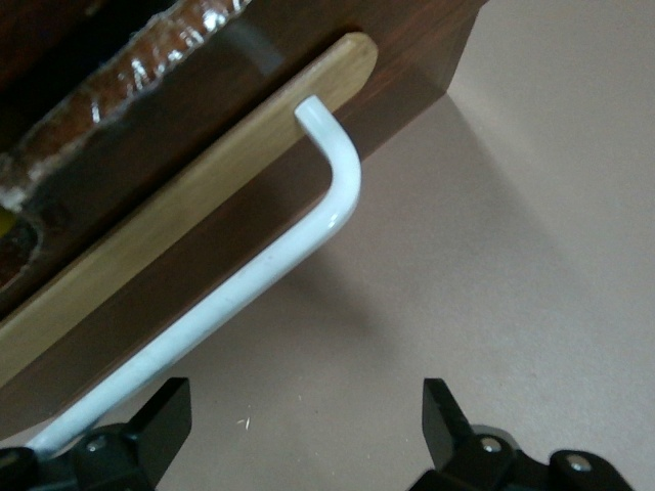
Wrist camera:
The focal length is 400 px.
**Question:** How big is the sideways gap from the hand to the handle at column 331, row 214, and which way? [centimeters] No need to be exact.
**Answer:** Right: 1cm.

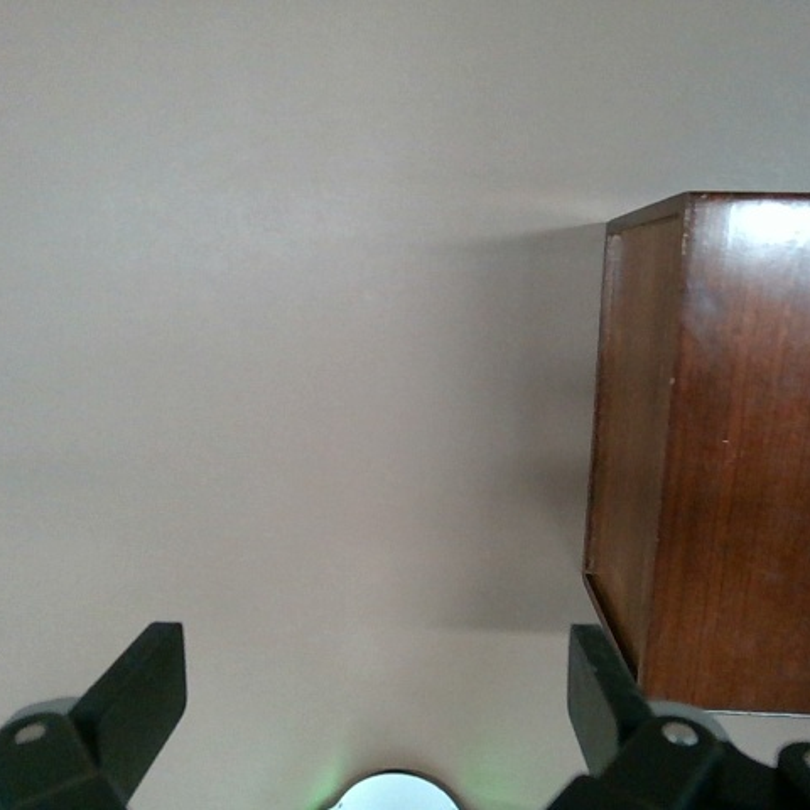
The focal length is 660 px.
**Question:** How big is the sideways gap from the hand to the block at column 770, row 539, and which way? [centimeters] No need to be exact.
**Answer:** Right: 24cm.

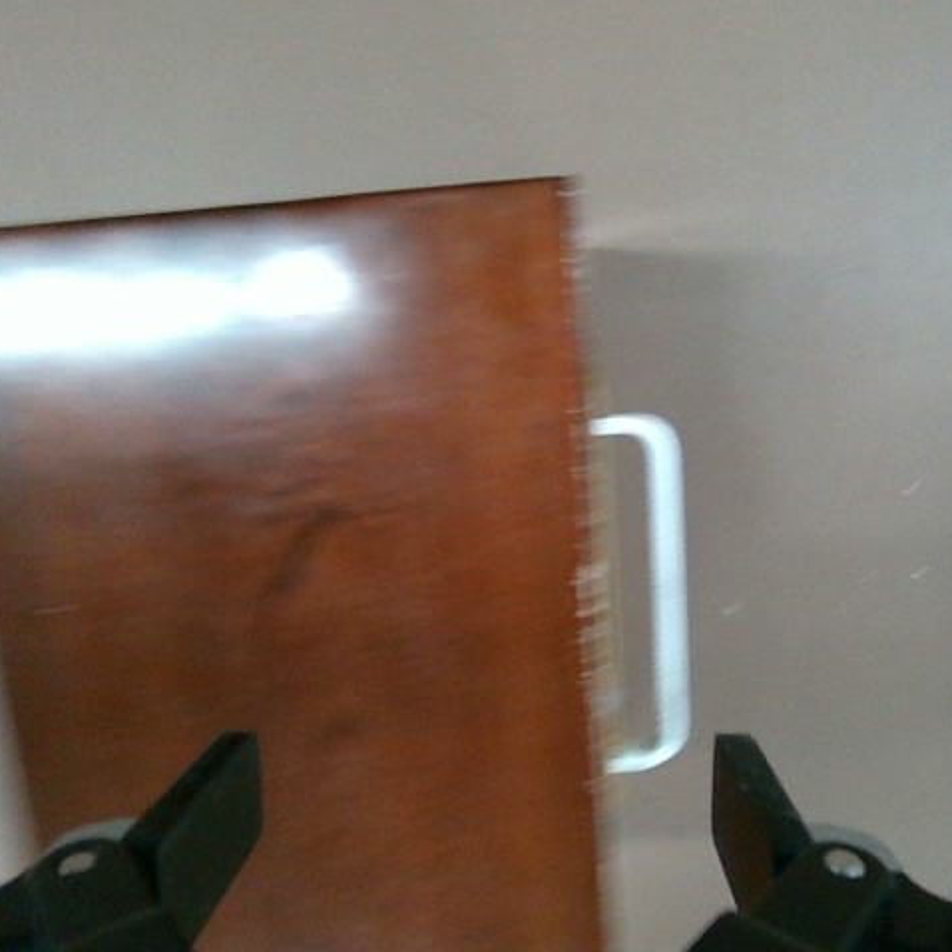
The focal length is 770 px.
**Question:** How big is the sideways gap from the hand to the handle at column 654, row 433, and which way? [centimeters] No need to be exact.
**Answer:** Right: 9cm.

